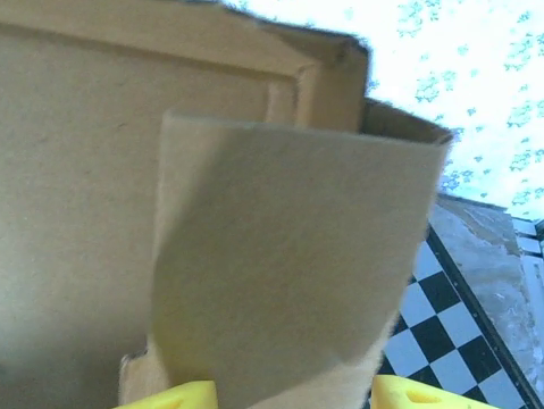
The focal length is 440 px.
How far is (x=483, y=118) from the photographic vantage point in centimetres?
48.9

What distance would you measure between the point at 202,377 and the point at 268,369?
0.54 inches

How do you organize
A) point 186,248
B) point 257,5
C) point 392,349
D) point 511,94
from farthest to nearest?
point 511,94
point 392,349
point 257,5
point 186,248

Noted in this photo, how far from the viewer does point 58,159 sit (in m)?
0.12

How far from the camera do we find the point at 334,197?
0.250ft

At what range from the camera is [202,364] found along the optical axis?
0.292 ft

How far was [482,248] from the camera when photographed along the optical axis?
0.57 metres

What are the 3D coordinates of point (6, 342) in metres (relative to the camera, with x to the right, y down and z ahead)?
(-0.083, 0.043, 0.138)

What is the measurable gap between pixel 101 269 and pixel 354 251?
0.08 metres

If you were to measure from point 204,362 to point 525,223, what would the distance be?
2.226 feet

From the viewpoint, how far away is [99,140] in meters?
0.12

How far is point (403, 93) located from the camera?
467 millimetres

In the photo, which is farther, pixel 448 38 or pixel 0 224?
pixel 448 38

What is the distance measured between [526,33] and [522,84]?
6.2 centimetres

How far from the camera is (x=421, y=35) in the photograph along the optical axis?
0.41 meters

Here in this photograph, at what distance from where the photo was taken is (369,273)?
0.273ft

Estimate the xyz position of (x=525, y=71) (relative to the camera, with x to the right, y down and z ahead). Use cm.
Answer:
(24.9, -13.1, 43.2)

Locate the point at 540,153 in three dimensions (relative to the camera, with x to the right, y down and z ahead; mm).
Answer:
(327, -62, 528)

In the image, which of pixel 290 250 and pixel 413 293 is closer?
pixel 290 250

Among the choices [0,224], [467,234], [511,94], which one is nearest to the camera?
[0,224]

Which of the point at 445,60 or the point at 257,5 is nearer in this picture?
the point at 257,5

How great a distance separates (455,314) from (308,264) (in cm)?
44.2

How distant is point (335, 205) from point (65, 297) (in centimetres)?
9.7
